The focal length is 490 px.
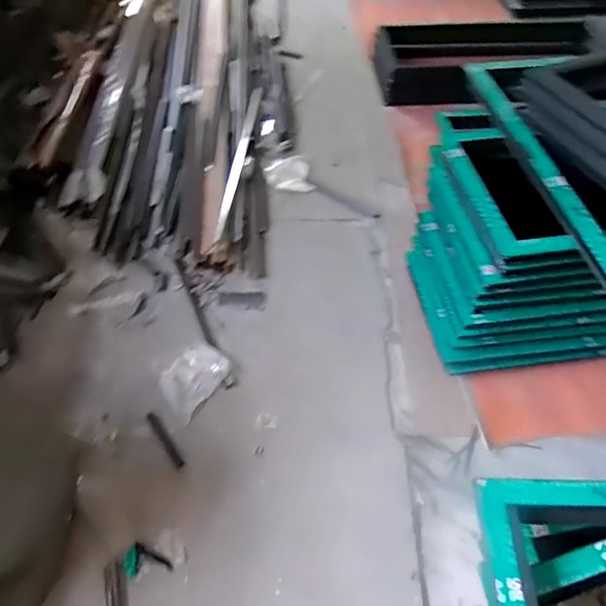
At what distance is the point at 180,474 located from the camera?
1.42m

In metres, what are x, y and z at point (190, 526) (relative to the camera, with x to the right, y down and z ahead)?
(-0.315, 0.624, 1.361)

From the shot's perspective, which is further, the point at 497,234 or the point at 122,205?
the point at 122,205

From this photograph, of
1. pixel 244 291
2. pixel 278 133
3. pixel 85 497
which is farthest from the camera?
pixel 278 133

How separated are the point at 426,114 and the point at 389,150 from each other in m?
0.24

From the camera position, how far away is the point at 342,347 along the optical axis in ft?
5.38

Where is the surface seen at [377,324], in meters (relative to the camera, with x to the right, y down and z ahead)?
(0.268, 0.075, 1.736)

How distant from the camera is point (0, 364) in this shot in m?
1.64

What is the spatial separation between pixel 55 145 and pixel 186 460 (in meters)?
1.65

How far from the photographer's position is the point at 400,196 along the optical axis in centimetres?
223.0

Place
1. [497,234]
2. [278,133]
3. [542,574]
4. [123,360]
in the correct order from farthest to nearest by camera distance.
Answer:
[278,133]
[123,360]
[497,234]
[542,574]

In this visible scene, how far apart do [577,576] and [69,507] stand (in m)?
1.23

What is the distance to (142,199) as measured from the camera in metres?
2.15

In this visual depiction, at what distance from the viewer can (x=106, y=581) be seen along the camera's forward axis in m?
1.26

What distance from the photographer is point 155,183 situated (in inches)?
86.97

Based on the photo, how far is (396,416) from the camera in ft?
5.18

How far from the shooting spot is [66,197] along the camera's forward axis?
2.11m

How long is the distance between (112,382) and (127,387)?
5.8cm

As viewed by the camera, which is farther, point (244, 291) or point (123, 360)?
point (244, 291)

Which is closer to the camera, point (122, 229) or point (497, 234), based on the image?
point (497, 234)

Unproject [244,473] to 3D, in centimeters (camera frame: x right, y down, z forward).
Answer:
(-17.6, 51.0, 145.6)

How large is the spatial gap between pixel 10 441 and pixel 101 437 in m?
0.56

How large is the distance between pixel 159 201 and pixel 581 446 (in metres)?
1.86
